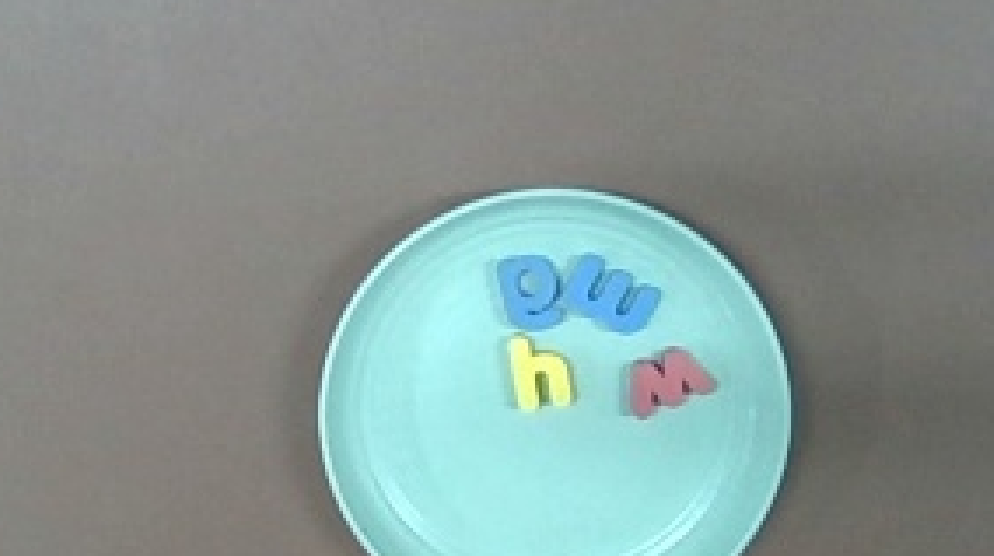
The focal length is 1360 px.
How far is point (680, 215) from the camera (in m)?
0.58
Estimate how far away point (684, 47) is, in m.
0.57
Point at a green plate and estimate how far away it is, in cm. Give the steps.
Position in the image: (537, 515)
Opposite edges: (320, 414), (789, 414)
Apparent size = 789 - 320 = 469 px
Real size ≈ 20.0 cm
Distance from the camera = focal length * real size / apparent size = 1360 * 20.0 / 469 = 58.0 cm
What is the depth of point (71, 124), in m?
0.60
